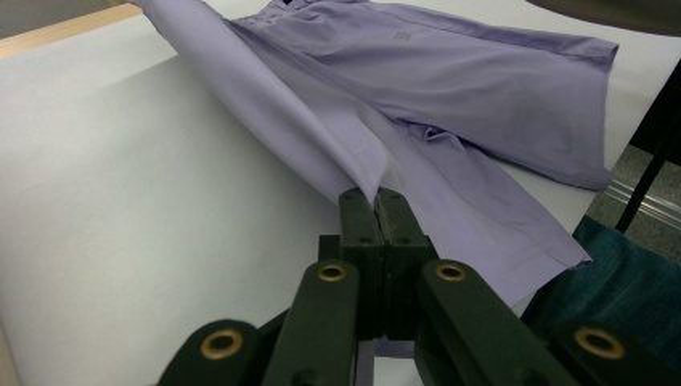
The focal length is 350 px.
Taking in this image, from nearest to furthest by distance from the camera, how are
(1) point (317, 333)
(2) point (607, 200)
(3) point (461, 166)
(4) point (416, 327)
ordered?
1. (1) point (317, 333)
2. (4) point (416, 327)
3. (3) point (461, 166)
4. (2) point (607, 200)

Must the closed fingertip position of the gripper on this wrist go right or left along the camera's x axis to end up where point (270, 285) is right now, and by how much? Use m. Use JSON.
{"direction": "left", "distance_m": 0.050}

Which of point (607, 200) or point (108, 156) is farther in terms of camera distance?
point (607, 200)

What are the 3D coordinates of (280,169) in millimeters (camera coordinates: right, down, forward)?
(-45, -18, 263)

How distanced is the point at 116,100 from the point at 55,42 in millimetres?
147

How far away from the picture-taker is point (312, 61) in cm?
34.0

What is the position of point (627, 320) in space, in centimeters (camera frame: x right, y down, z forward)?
(23.2, 10.2, 27.9)

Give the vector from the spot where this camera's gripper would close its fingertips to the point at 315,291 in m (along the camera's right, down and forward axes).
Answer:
(-0.014, 0.011, -0.047)

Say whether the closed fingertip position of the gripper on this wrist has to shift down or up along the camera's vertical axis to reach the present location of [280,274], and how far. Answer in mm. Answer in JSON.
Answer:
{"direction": "down", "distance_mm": 41}

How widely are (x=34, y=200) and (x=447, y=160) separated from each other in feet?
0.972

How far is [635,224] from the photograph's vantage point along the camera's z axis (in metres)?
1.098

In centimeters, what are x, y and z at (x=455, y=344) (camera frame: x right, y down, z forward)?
(1.9, 2.4, 5.6)

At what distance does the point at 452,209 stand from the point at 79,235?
0.242m

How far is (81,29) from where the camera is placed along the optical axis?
17.18 inches

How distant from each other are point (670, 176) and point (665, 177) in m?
0.021

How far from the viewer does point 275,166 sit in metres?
0.266

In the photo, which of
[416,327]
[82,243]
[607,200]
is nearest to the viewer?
[416,327]

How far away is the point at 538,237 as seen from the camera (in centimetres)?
22.3

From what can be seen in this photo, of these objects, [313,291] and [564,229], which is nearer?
[313,291]

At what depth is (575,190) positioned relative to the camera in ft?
0.848

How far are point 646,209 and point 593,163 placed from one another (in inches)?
46.91

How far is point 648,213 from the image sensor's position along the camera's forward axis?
1.130m

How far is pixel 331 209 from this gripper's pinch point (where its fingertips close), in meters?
0.128

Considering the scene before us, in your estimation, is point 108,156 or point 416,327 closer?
point 416,327

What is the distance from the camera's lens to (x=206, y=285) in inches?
7.96

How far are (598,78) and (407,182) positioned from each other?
0.254 meters

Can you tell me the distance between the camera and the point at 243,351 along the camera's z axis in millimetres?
54
